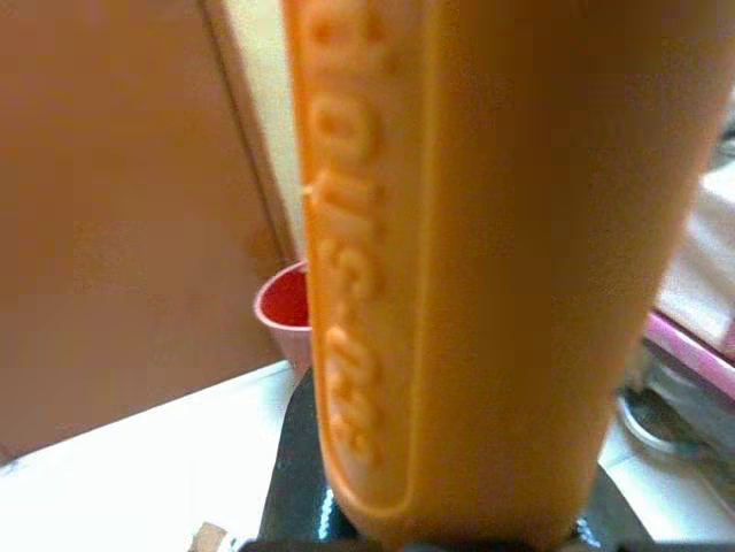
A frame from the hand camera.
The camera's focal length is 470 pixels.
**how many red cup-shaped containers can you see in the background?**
just one

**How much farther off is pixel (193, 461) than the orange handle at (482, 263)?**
97.8 cm

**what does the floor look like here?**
it's a shiny white floor that looks tiled.

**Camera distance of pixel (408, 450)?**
5.7 cm

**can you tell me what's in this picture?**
a big orange plastic object with raised lettering fills the middle of a blurry indoor shot, with a brown panel and a reddish container behind it on the left.

